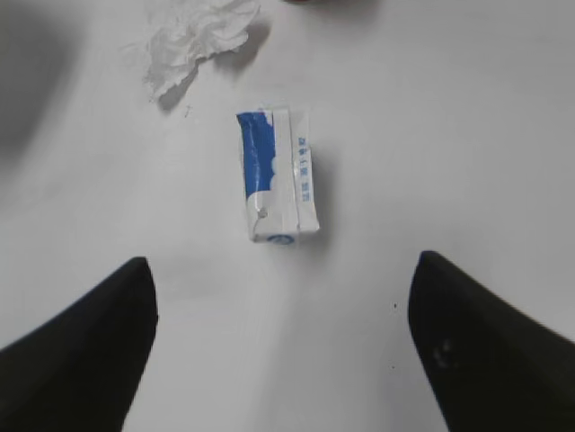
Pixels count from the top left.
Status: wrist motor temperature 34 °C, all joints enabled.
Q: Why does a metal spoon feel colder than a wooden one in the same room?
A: Metal conducts heat away from your hand faster than wood does, so it feels colder to a person at the same temperature.
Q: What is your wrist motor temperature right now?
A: 34 °C
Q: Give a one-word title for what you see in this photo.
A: Tabletop
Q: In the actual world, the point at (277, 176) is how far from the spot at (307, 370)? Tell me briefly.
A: About 159 mm apart.
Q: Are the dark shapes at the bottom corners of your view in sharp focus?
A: No, they look blurry and out of focus.
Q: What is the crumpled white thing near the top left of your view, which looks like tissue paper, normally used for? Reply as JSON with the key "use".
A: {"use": "wiping or cleaning"}
